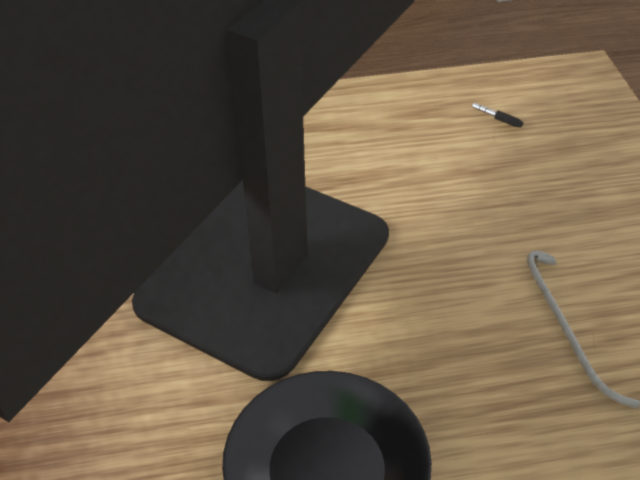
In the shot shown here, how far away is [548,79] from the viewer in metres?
1.003

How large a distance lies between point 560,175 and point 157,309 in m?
0.441

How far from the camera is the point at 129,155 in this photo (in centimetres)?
53.9

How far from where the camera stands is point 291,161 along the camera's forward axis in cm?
69.1

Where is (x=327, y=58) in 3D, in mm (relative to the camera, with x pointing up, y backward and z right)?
(159, -739, 7)

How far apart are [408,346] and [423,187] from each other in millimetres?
205

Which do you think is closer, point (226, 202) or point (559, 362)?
point (559, 362)

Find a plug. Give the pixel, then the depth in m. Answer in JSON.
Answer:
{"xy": [500, 116], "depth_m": 0.943}

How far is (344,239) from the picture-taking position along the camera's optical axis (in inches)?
32.05

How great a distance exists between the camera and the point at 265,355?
0.722 metres

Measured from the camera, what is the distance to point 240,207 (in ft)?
2.774

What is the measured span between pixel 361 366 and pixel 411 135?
315mm

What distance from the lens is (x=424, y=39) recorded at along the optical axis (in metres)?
2.453

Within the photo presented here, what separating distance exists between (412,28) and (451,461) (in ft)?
6.580

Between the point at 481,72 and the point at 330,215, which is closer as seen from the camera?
the point at 330,215

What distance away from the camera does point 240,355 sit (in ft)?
2.368

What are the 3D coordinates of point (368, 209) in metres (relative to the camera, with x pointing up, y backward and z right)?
(0.031, -0.856, 0.049)

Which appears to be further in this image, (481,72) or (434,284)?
(481,72)
